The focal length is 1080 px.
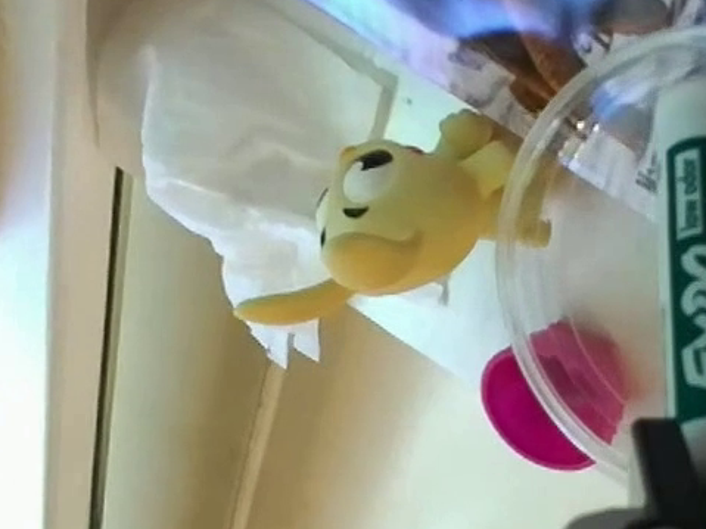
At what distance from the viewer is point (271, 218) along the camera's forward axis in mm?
450

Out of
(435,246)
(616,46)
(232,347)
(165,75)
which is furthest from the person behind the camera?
(232,347)

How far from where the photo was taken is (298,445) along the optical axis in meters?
0.958

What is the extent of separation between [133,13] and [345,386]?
1.571 ft

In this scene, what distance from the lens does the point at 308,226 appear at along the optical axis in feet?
1.472

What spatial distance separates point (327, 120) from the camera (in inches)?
17.40

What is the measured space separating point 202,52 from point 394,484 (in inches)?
21.42

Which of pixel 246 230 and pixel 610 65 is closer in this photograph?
pixel 610 65

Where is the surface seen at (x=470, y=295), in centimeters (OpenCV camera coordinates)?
(5.0, 1.3, 45.7)

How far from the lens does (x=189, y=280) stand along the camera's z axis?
92.8cm

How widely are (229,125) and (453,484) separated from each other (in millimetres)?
498

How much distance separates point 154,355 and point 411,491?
10.78 inches

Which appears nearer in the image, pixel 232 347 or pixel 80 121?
pixel 80 121

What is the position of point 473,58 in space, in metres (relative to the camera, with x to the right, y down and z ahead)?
(0.038, -0.064, 0.341)

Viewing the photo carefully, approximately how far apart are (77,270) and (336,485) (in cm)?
49.1

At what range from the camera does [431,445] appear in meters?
0.855

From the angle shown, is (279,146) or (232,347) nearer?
(279,146)

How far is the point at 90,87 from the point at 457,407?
0.437 meters

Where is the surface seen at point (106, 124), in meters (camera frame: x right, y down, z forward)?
(-0.097, -0.056, 0.470)

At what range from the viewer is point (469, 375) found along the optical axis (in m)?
0.483

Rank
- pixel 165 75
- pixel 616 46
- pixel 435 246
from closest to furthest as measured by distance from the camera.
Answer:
pixel 616 46 < pixel 435 246 < pixel 165 75

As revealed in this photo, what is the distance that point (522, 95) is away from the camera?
0.339 m

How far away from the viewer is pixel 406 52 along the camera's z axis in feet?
1.168
